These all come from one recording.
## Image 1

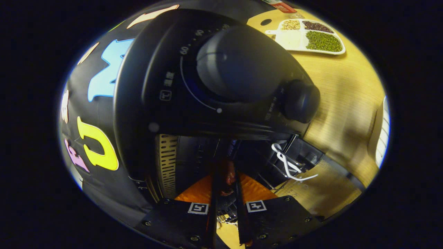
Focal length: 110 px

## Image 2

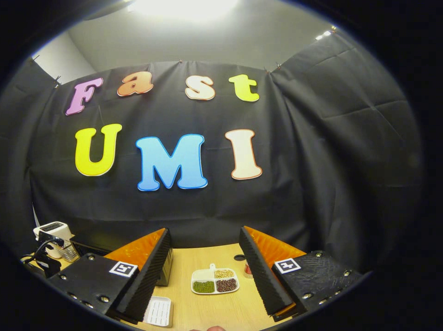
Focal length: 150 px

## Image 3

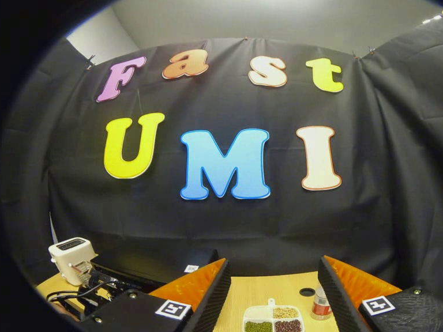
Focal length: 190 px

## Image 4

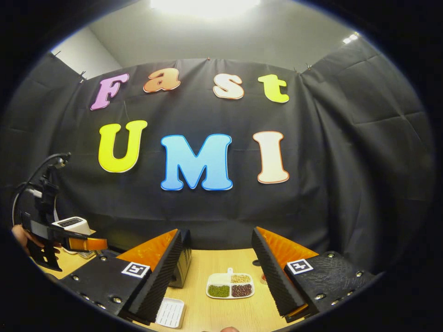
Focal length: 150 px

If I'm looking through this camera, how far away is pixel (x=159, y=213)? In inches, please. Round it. The scene depth at pixel (x=159, y=213) is 25 inches.
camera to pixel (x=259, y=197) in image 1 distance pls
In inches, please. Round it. The estimated depth of pixel (x=259, y=197) in image 1 from the camera is 3 inches.
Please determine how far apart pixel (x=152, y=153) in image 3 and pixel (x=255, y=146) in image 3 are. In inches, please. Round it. A straight line from pixel (x=152, y=153) in image 3 to pixel (x=255, y=146) in image 3 would be 16 inches long.
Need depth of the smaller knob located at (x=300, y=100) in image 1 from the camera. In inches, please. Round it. Along the camera's viewing axis, the smaller knob located at (x=300, y=100) in image 1 is 2 inches out.
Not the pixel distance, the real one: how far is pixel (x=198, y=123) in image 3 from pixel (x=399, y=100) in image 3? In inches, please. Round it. Measured point to point, pixel (x=198, y=123) in image 3 and pixel (x=399, y=100) in image 3 are 35 inches apart.
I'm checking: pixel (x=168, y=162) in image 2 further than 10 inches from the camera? yes
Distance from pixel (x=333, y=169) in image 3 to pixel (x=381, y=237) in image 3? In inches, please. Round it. The estimated distance from pixel (x=333, y=169) in image 3 to pixel (x=381, y=237) in image 3 is 16 inches.
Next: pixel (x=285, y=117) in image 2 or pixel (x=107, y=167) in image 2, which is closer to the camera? Between pixel (x=285, y=117) in image 2 and pixel (x=107, y=167) in image 2, the one closer to the camera is pixel (x=107, y=167) in image 2.
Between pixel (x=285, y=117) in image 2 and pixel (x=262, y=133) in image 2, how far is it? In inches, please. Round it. Pixel (x=262, y=133) in image 2 and pixel (x=285, y=117) in image 2 sit about 9 inches from each other.
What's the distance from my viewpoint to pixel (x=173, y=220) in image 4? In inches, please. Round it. Along the camera's viewing axis, pixel (x=173, y=220) in image 4 is 25 inches out.
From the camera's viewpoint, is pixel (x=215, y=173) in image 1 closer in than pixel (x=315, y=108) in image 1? no
